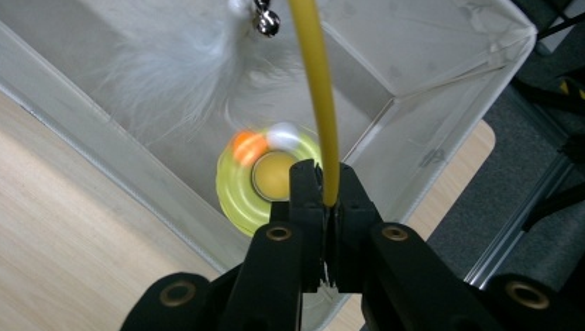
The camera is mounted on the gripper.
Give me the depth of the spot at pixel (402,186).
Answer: 23.7 cm
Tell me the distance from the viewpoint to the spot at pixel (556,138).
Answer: 122.0 cm
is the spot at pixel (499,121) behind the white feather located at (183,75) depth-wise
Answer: yes
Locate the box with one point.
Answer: (417,40)
